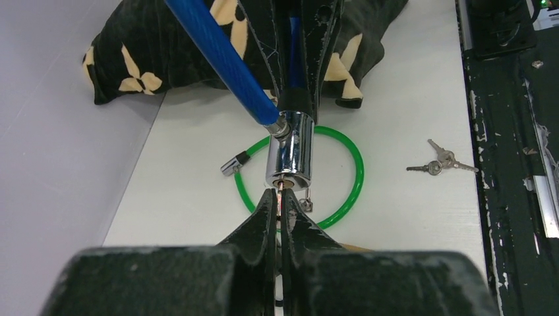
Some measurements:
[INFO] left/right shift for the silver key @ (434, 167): Right by 8 inches
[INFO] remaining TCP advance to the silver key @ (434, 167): 6 inches
